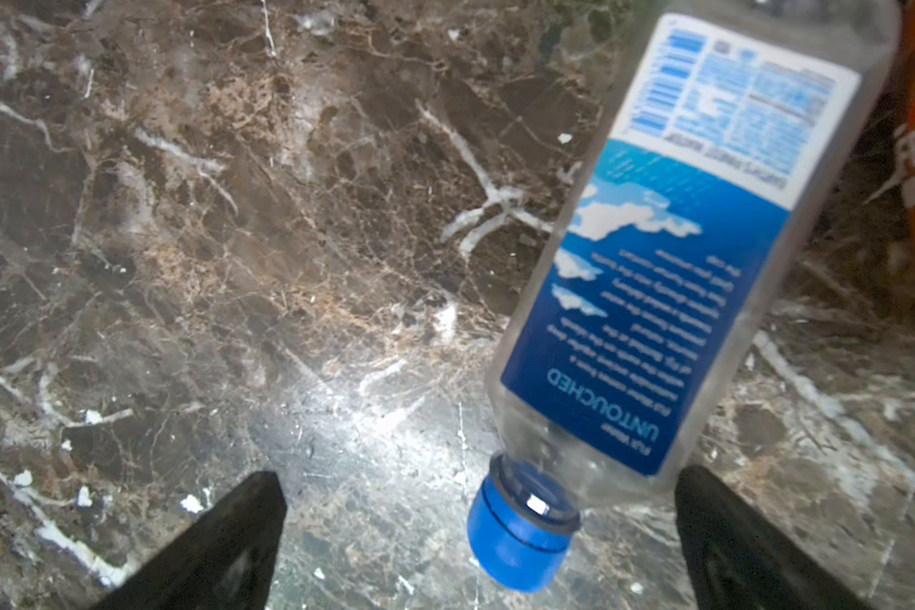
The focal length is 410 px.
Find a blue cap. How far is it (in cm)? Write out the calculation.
Location: (517, 543)
Edge pixels: (475, 498), (559, 565)
Size in the image = √((559 − 475)² + (565 − 498)²) = 107 px
Real size ≈ 2.9 cm
Distance = focal length × real size ÷ size in the image = 410 × 2.9 ÷ 107 = 11.1 cm
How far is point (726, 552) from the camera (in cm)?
7.5
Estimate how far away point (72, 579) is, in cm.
20.4
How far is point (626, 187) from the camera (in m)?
0.094
